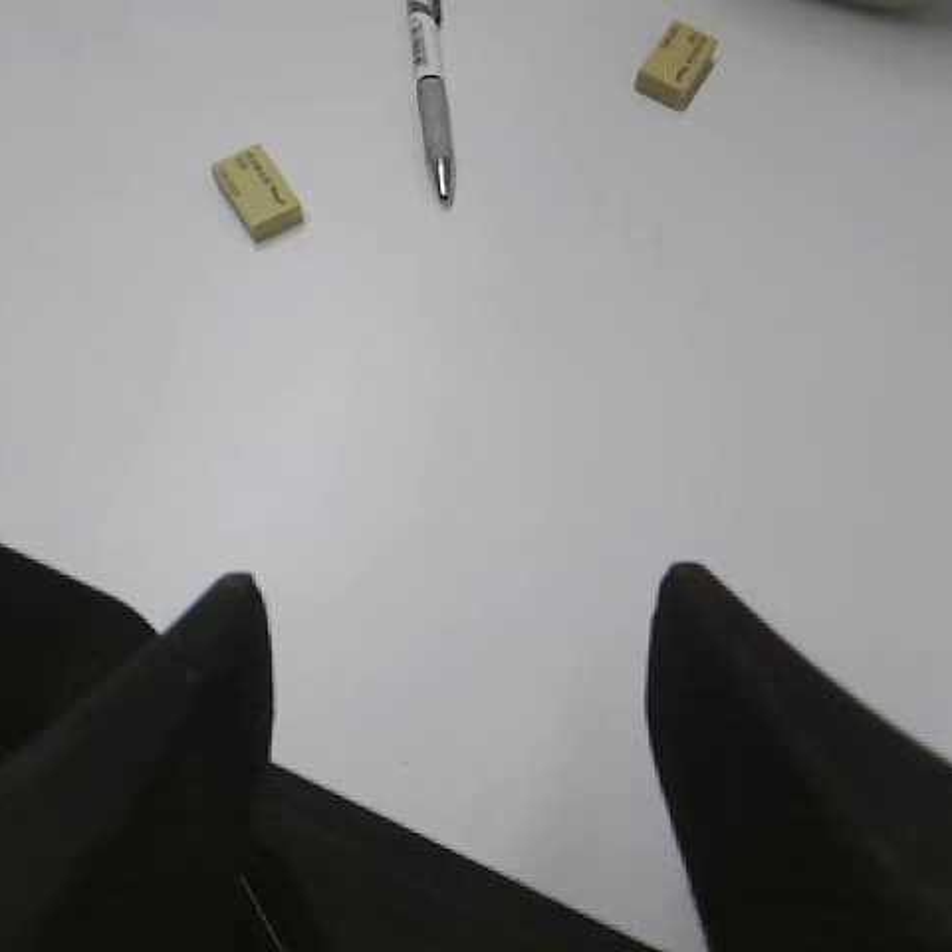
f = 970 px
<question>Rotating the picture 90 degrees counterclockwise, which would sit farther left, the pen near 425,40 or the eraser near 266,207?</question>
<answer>the pen</answer>
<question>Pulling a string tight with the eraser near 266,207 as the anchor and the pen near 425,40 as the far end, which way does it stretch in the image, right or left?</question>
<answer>right</answer>
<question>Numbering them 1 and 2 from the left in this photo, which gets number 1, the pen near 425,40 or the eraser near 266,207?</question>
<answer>the eraser</answer>
